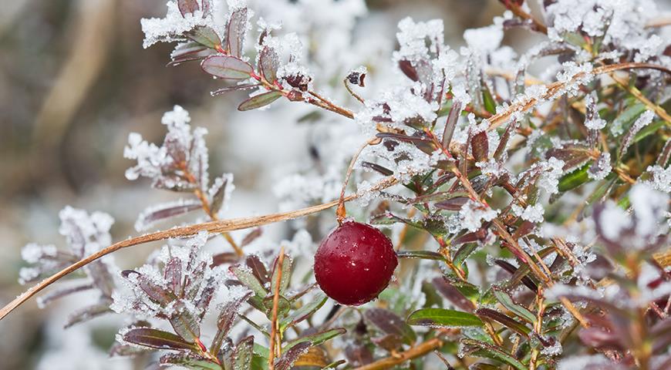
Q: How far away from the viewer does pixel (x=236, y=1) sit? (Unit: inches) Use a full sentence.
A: In this image, the depth of pixel (x=236, y=1) is roughly 7.0 in.
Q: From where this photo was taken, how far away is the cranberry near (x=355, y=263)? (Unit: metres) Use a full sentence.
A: The cranberry near (x=355, y=263) has a depth from the camera of 0.170 m.
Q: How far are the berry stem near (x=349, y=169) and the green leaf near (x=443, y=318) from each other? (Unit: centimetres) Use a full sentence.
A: The berry stem near (x=349, y=169) and the green leaf near (x=443, y=318) sit about 3.1 cm from each other.
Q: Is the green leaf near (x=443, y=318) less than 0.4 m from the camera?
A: yes
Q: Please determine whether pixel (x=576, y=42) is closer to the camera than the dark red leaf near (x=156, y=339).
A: no
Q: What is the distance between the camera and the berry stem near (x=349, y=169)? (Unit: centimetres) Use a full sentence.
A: In this image, the depth of the berry stem near (x=349, y=169) is roughly 17.0 cm.
